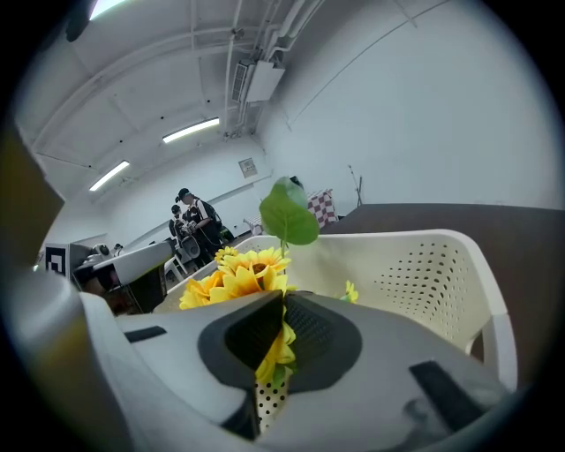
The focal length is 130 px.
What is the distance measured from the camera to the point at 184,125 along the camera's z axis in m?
2.308

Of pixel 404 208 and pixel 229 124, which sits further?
pixel 229 124

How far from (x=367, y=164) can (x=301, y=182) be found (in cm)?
162.5

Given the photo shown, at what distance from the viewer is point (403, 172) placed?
1.104 metres

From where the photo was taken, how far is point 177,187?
320.8cm

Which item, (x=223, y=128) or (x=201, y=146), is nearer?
(x=223, y=128)

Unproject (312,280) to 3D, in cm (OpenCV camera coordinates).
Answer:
(5.2, 10.5, 22.4)

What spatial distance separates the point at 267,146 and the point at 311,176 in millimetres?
1812

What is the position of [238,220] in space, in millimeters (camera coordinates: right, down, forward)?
(-1360, -53, 3989)

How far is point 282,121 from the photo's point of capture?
239.9 centimetres

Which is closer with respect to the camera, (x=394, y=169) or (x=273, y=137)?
(x=394, y=169)

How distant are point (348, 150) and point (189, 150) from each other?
161.25 inches

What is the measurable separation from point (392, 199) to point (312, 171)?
1516mm

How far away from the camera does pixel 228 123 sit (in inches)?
110.20

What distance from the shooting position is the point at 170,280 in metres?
2.433

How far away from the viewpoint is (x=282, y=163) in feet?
10.543

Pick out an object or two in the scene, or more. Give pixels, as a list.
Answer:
- basket wall [423,274]
- sunflower [278,346]

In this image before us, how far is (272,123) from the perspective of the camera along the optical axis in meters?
2.732
